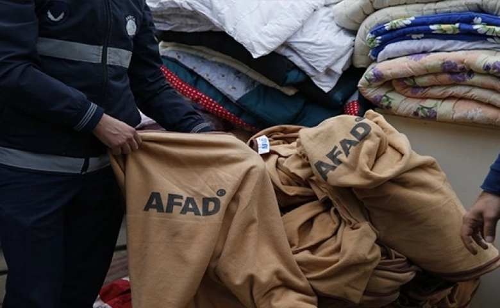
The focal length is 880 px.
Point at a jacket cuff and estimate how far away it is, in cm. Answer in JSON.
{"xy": [90, 119], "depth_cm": 278.5}
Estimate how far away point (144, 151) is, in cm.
296.5
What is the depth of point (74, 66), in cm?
285.5
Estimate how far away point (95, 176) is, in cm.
301.5
